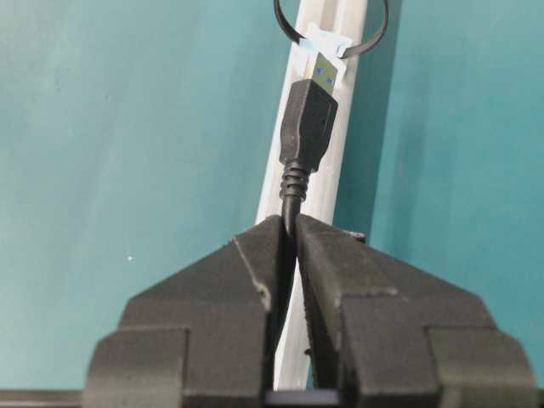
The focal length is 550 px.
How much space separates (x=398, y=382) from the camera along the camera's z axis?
65mm

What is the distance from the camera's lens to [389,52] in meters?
0.273

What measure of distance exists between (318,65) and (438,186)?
11.1cm

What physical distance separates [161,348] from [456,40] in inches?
10.12

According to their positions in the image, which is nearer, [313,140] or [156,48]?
[313,140]

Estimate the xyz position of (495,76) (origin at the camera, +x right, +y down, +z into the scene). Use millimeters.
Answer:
(113, -67, 273)

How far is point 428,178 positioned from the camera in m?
0.254

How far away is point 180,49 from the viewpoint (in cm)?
26.6

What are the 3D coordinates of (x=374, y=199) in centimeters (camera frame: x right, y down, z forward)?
(4.8, -0.6, 24.9)

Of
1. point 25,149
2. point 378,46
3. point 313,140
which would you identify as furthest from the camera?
point 378,46

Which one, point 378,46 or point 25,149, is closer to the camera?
point 25,149

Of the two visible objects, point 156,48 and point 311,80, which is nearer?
point 311,80

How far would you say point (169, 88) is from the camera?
0.259m

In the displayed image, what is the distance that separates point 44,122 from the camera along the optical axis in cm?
24.9

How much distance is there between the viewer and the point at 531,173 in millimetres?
258

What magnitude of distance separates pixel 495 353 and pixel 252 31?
23.2 centimetres

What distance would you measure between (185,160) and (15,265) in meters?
0.084

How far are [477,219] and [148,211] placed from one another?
147 mm

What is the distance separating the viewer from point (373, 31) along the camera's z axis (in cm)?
27.7

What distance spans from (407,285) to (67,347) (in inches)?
6.84

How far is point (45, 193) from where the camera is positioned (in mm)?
239

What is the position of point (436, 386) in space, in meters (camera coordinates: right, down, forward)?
(0.020, 0.020, 0.064)

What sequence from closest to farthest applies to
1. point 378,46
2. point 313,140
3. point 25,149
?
1. point 313,140
2. point 25,149
3. point 378,46
